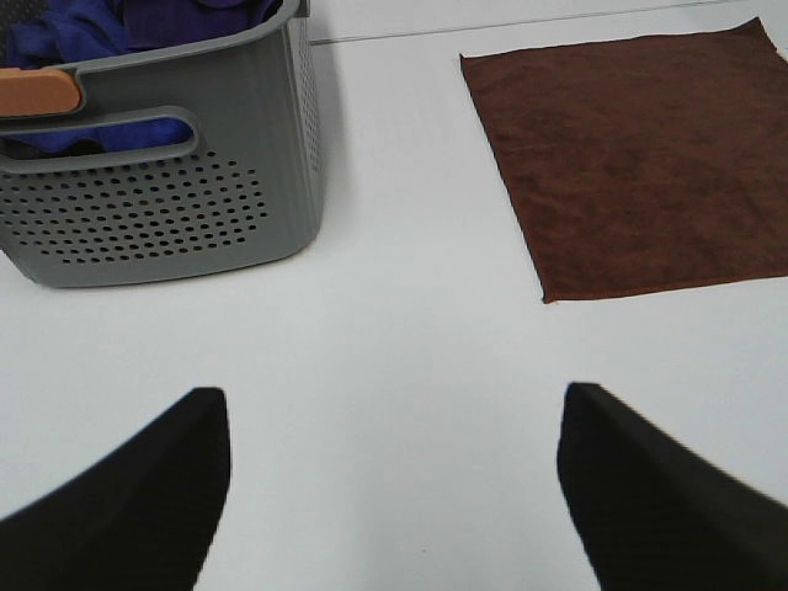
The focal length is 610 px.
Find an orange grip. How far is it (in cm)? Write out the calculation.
Location: (37, 89)
Opposite edges: (41, 69), (41, 115)
Size in the image = 115 − 69 = 46 px
True size ≈ 2.4 cm
Depth = focal length × true size ÷ size in the image = 610 × 2.4 ÷ 46 = 31.8 cm
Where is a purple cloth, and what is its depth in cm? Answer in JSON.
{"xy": [166, 22], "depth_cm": 49.7}
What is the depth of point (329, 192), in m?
0.534
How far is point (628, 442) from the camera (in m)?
0.093
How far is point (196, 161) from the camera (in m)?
0.379
